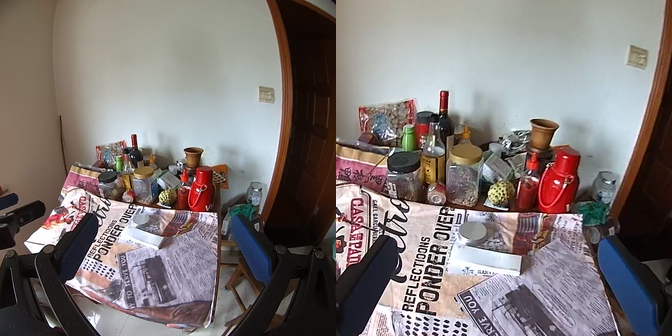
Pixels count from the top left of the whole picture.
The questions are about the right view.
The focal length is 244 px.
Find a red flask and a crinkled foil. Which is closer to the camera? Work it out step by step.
Red flask: at (559, 181), depth: about 60.0 cm
Crinkled foil: at (518, 140), depth: about 87.0 cm
Compare the depths: 60.0 < 87.0
Closer: red flask
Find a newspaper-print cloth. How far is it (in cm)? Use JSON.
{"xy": [536, 308], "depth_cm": 41.2}
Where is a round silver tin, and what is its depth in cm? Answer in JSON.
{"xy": [473, 232], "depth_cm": 56.6}
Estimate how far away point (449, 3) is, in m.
0.647
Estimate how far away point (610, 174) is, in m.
0.973
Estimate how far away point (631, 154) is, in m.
0.943
